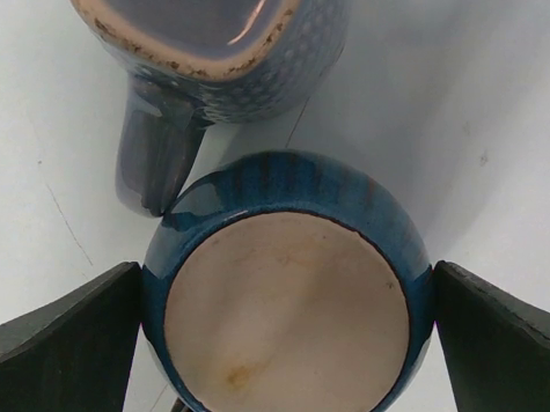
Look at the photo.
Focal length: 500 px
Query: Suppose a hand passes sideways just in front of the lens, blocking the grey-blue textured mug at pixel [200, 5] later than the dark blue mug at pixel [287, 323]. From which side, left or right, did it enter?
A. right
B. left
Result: A
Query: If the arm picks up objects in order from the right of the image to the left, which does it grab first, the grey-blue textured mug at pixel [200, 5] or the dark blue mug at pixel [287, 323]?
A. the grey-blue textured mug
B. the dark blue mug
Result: B
